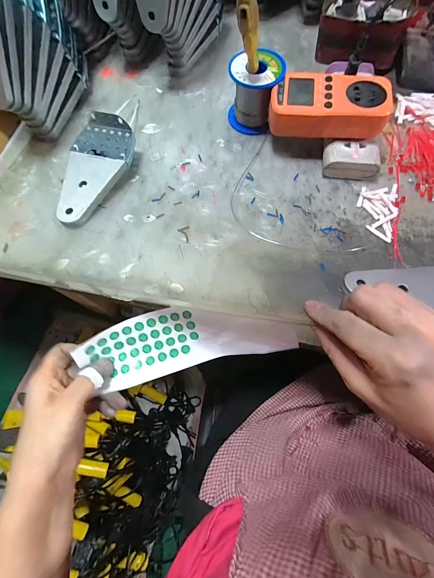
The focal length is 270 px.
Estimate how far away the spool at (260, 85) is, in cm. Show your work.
Endpoints: (258, 47), (258, 131)
Real size ≈ 10.6 cm
Size in pixels = 131 − 47 = 84 px
Depth = focal length × real size ÷ size in pixels = 270 × 10.6 ÷ 84 = 34.1 cm
